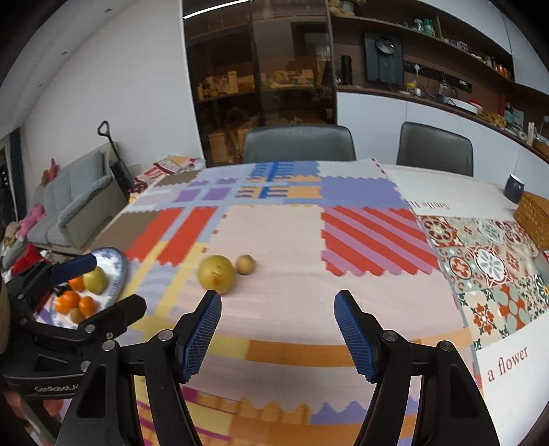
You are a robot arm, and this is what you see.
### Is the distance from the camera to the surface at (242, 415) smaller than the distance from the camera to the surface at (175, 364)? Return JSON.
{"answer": false}

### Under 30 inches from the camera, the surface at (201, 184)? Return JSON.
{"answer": true}

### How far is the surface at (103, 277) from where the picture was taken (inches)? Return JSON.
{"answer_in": 10.3}

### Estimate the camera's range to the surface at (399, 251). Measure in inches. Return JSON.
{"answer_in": 11.4}

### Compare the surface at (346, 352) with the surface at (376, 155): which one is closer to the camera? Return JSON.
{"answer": "surface at (346, 352)"}

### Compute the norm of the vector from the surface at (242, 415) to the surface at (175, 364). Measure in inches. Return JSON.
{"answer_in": 5.7}

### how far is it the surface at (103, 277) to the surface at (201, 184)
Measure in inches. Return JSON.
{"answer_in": 14.6}

